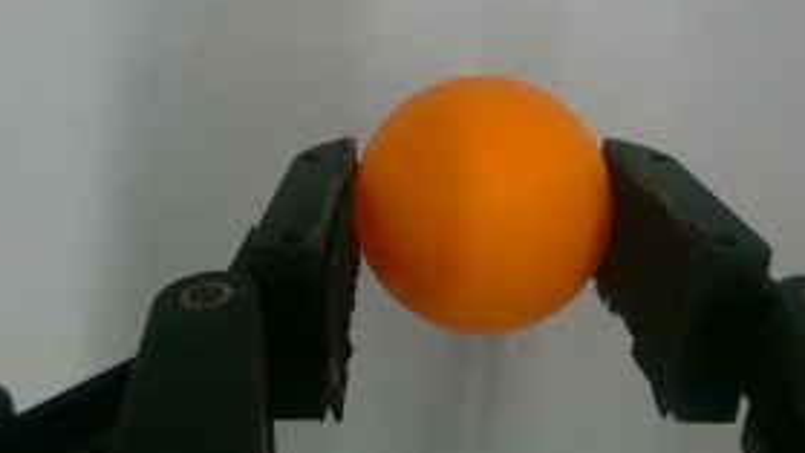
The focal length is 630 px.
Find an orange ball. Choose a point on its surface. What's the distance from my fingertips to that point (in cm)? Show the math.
Where the fingertips would meet: pixel (477, 191), depth ≈ 11.4 cm
Orange ball: pixel (480, 214), depth ≈ 7.7 cm
Ahead = object depth − fingertip depth = 7.7 − 11.4 = -3.7 cm
Right of the fingertips ≈ -0.3 cm
Down from the fingertips ≈ 0.0 cm
Total distance = √(ahead² + right² + down²) = √((-3.7)² + (-0.3)² + 0.0²) = 3.7 cm
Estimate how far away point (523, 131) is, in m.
0.081
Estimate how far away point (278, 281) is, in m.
0.069
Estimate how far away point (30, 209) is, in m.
0.177
